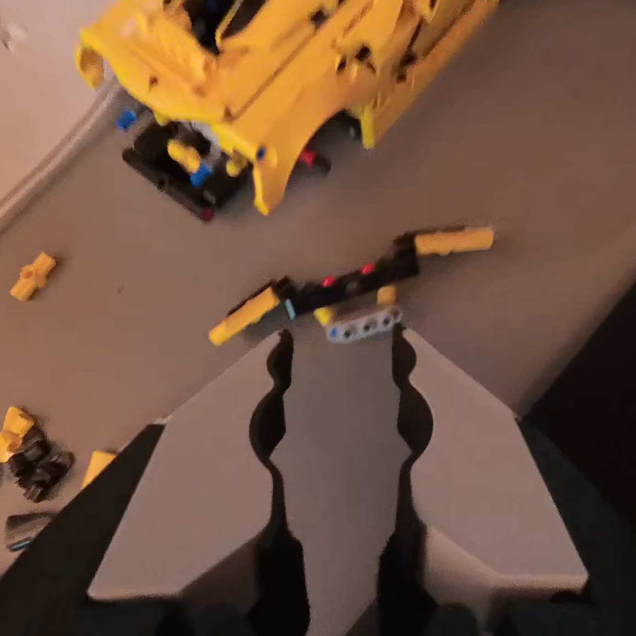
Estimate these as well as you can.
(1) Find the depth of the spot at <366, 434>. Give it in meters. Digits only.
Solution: 0.178
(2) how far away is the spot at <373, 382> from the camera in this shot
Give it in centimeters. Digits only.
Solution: 18.5
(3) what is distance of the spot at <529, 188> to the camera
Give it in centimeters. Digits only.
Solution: 20.4
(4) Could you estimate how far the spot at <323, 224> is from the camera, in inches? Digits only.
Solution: 8.5
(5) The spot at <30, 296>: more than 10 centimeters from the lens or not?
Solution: yes
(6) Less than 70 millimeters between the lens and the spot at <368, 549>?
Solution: no
